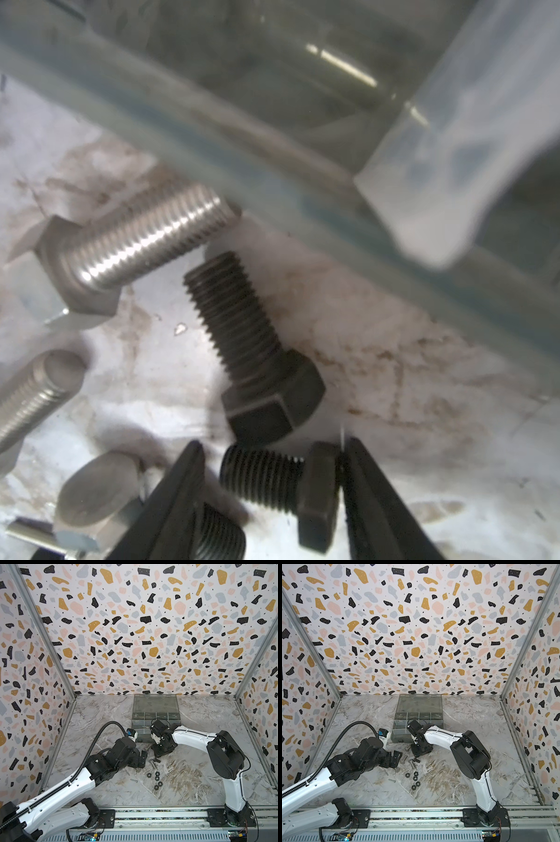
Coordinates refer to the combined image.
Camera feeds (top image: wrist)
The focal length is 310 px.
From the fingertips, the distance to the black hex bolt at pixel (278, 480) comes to 8 mm.
